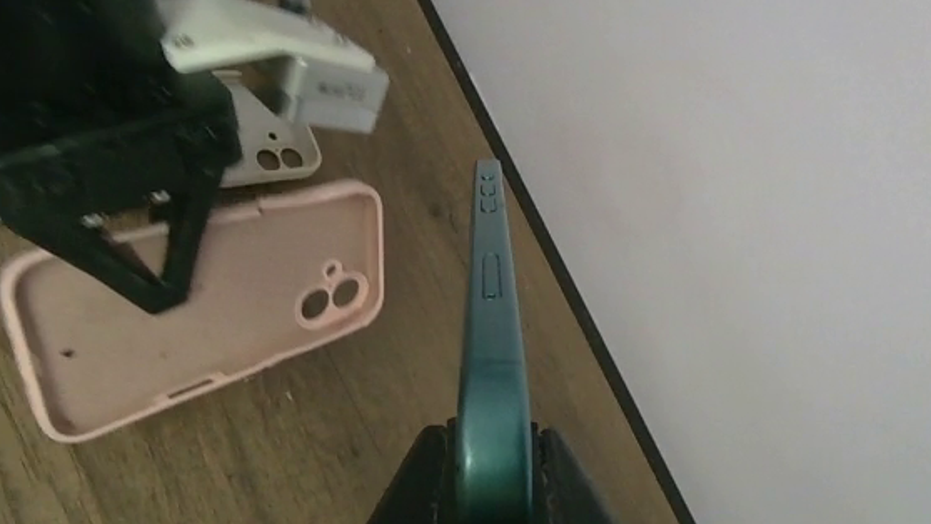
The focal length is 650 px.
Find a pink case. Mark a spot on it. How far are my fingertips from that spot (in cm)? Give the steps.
Where the fingertips would meet: pixel (503, 468), depth: about 9.5 cm
Pink case: pixel (282, 257), depth: about 29.0 cm
Ahead = object depth - fingertip depth = 29.0 - 9.5 = 19.5 cm
Right of the fingertips: about -9.5 cm
Down from the fingertips: about -2.4 cm
Straight-line distance = sqrt(ahead^2 + right^2 + down^2) = sqrt(19.5^2 + (-9.5)^2 + (-2.4)^2) = 21.8 cm
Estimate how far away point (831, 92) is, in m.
0.418
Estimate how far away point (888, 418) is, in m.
0.440
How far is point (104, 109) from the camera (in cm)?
18.2
